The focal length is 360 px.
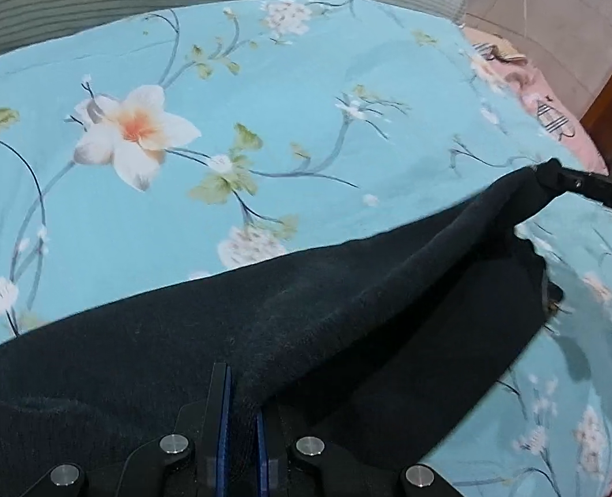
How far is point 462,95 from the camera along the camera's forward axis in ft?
1.444

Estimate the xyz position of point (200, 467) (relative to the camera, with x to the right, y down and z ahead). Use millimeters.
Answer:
(-23, 50, 68)

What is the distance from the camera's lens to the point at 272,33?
1.200 feet

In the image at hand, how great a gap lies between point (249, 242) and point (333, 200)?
0.081 m

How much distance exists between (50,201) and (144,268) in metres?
0.094

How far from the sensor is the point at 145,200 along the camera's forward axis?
0.233m

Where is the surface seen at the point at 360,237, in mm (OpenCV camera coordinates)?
(42, -8, 271)

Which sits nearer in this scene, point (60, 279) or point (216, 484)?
point (216, 484)

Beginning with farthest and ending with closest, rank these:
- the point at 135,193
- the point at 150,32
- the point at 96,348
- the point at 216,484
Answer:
1. the point at 150,32
2. the point at 135,193
3. the point at 96,348
4. the point at 216,484

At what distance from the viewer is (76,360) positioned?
0.572ft

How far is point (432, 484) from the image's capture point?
64 mm

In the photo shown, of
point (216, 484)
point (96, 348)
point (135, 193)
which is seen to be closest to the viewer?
point (216, 484)

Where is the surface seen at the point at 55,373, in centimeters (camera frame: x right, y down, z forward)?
(-14.9, 7.4, 16.5)

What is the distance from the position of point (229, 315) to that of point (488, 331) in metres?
0.203

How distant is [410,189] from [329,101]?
0.120 m

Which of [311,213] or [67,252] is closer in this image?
[67,252]

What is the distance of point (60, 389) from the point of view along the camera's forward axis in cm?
16.0

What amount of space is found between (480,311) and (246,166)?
22.3 centimetres

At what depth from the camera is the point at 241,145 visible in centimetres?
28.8

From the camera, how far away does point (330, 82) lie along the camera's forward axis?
357mm

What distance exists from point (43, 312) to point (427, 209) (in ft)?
1.042

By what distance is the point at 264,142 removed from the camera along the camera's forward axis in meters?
0.295

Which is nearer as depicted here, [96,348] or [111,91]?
[96,348]
